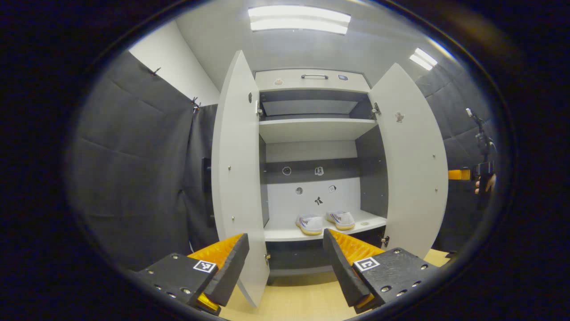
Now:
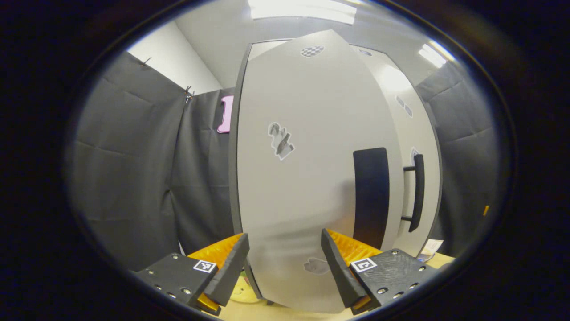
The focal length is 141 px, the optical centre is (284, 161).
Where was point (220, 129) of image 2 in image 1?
hidden
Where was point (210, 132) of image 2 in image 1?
hidden
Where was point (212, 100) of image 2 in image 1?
hidden
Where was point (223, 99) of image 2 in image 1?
hidden
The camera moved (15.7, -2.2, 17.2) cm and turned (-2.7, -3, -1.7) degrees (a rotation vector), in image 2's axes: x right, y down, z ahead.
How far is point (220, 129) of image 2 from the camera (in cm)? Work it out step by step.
Same point in image 1: hidden, so can't triangulate
Depth by eye: about 94.6 cm
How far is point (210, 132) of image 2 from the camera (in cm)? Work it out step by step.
Same point in image 1: hidden, so can't triangulate
Depth by eye: about 93.6 cm
